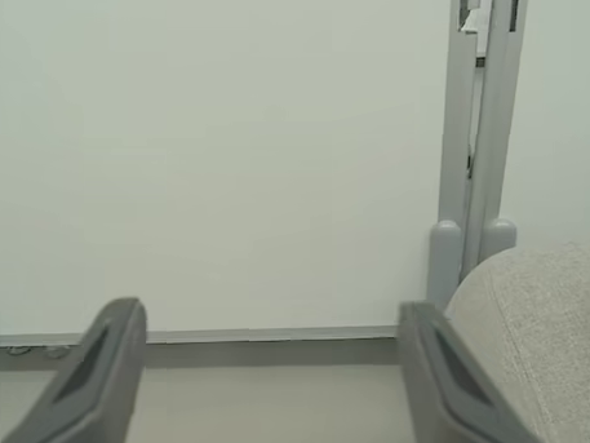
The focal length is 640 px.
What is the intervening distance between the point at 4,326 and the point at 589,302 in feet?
2.576

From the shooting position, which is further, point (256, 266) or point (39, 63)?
point (256, 266)

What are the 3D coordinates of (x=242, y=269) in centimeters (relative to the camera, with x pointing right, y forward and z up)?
(-7.3, 85.6, -6.6)

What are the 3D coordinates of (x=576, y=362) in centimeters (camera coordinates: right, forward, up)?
(16.5, 38.1, -8.4)

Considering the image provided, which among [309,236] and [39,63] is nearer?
[39,63]

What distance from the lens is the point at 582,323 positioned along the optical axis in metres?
0.411

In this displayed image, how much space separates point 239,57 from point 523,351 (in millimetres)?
482

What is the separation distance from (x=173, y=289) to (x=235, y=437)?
0.217 m

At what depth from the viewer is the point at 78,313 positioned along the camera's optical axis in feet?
2.896

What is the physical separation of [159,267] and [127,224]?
0.076m

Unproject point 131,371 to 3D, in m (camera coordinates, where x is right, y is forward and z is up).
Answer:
(-0.026, 0.096, -0.023)

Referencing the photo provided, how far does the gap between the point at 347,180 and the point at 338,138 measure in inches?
2.13

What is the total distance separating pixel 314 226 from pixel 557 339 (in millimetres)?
450

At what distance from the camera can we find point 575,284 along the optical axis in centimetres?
45.2

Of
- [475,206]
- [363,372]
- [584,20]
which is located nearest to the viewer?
[584,20]

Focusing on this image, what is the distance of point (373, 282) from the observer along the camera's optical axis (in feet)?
2.827

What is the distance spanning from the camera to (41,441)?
7.6 centimetres

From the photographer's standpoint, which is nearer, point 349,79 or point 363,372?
point 349,79

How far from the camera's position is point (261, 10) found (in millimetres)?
728

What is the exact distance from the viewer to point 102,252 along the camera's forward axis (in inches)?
33.38

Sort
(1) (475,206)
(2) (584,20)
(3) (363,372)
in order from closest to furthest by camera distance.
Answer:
(2) (584,20), (1) (475,206), (3) (363,372)

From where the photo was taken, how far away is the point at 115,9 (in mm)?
728

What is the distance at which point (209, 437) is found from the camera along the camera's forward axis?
2.651 feet
